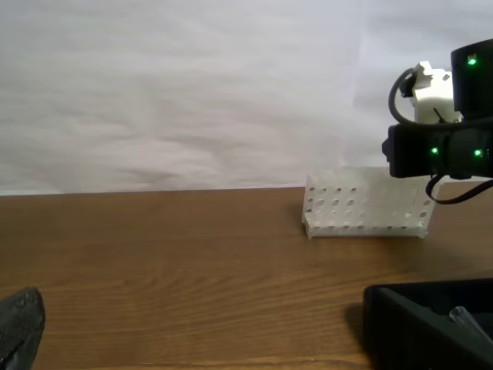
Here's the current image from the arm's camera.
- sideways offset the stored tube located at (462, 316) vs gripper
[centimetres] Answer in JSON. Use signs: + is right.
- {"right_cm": 26.2}
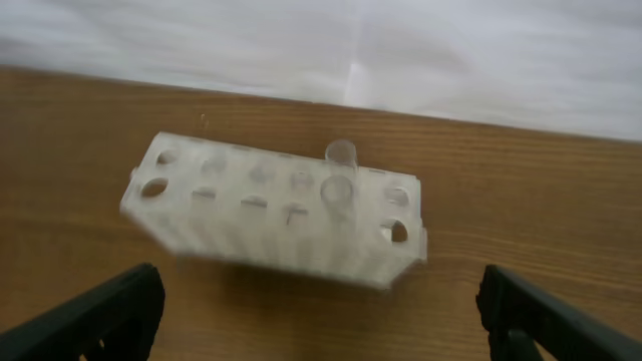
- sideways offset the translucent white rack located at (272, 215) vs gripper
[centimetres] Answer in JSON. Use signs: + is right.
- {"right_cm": -3.1}
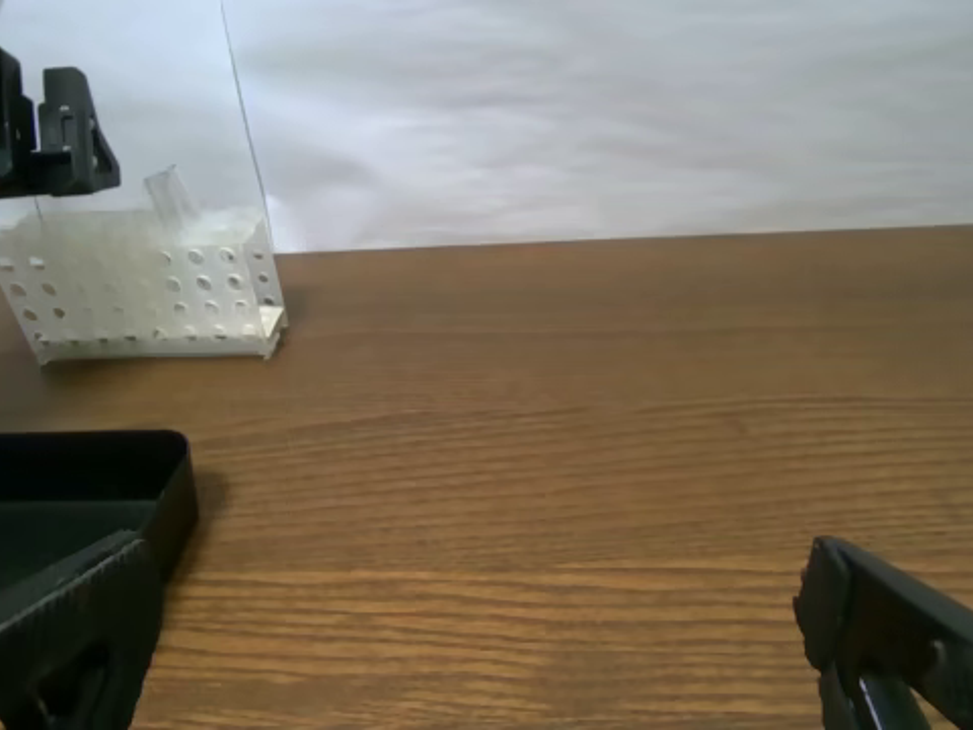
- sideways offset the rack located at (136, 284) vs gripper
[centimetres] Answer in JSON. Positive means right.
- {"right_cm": -24.0}
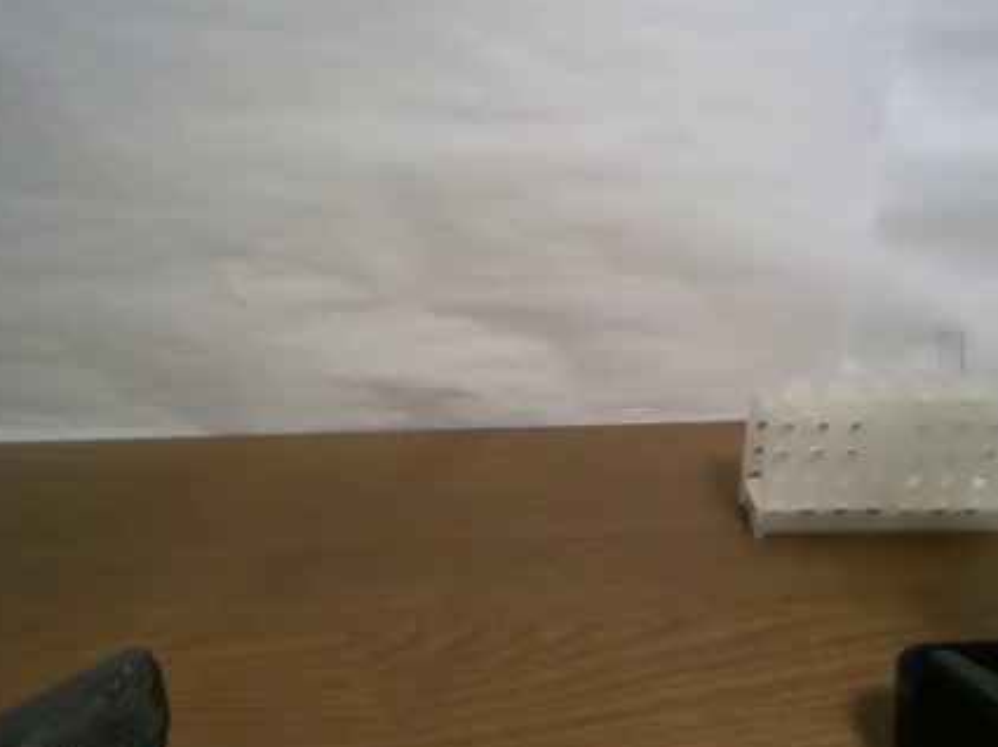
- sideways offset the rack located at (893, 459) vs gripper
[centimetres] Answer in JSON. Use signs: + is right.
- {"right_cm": 20.8}
